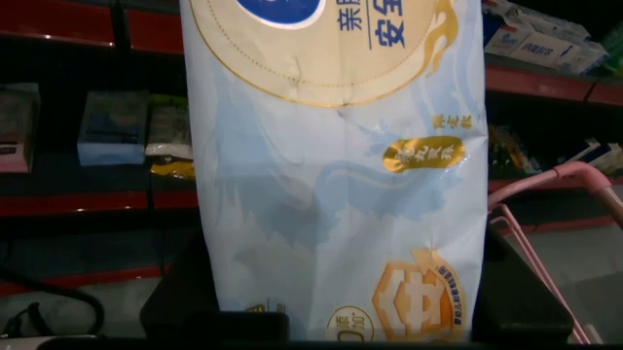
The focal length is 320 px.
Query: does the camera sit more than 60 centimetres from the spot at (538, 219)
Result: yep
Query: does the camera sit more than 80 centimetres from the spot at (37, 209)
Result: nope
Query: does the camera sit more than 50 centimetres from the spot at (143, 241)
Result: yep
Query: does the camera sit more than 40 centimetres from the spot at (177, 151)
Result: yep
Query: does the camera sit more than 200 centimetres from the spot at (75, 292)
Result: nope
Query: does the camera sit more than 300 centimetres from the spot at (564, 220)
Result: nope
